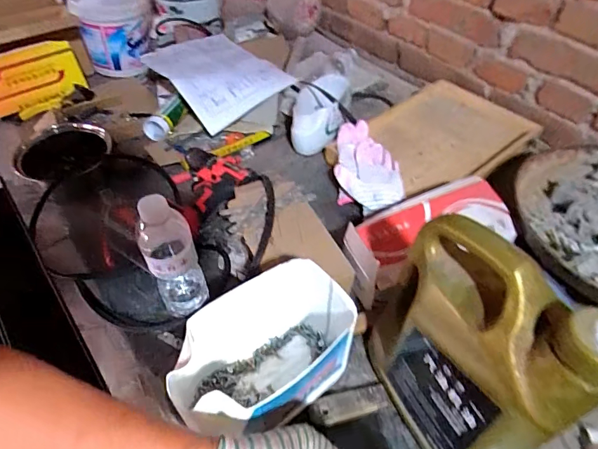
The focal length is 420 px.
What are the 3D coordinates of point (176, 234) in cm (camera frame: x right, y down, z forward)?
(-15.4, 1.2, 52.1)

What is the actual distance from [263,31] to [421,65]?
42.7 centimetres

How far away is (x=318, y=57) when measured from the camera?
1117 millimetres

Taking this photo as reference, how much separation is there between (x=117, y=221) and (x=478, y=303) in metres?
0.49

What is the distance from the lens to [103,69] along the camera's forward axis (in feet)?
3.22

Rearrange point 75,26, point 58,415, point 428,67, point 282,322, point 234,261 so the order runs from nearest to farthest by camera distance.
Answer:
point 58,415
point 282,322
point 234,261
point 75,26
point 428,67

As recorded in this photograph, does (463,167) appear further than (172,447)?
Yes

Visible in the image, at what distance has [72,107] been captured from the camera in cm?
90.0

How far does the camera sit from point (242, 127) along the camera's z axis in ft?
2.72

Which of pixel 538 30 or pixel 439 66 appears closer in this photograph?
pixel 538 30

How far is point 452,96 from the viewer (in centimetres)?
92.9

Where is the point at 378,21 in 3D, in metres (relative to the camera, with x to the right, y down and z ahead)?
(0.198, -0.506, 1.039)

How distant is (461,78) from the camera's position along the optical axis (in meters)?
0.94

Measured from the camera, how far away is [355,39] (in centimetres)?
116.8

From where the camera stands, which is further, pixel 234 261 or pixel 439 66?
pixel 439 66

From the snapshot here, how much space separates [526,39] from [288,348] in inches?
28.76

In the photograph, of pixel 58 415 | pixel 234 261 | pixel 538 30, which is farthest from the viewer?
pixel 538 30

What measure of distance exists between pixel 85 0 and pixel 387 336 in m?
0.93

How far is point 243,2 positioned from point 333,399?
1268 mm

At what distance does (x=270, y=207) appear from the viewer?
0.64 meters

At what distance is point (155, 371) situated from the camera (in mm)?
560

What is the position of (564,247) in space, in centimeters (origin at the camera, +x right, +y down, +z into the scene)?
(37.8, 3.4, 59.2)

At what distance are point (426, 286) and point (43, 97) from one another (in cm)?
91.0
